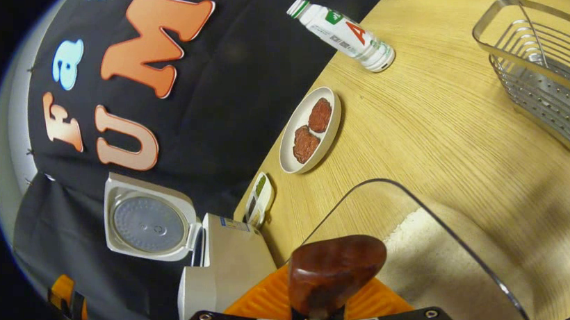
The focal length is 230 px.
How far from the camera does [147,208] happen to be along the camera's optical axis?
44.5 centimetres

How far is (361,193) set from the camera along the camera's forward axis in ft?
0.939

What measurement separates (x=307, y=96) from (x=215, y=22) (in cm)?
38.8

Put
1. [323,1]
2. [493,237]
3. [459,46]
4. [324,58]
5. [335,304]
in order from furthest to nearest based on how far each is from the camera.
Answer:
[324,58], [323,1], [459,46], [493,237], [335,304]

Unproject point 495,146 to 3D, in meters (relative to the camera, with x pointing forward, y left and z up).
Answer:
(0.131, -0.185, 0.015)

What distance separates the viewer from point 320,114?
0.468 meters

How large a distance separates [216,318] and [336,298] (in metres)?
0.052

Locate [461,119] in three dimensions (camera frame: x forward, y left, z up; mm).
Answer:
(175, -181, 50)

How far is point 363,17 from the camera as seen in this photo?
1.756ft

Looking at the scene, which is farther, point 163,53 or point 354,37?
point 163,53

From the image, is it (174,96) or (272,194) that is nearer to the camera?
(272,194)

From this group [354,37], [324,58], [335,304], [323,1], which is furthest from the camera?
[324,58]

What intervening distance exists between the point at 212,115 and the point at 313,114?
1.289ft

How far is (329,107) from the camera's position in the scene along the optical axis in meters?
0.440

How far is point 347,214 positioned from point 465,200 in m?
0.170

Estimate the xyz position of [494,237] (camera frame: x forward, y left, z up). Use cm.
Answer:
(10.7, -16.3, -7.1)

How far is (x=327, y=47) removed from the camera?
2.024ft

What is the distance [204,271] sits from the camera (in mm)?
267

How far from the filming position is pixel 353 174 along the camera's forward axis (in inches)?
12.52

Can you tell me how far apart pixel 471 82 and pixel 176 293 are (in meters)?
1.138

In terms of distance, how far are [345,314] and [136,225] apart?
1.792 ft

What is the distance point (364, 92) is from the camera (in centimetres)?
36.7

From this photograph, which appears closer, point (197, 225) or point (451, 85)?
point (451, 85)
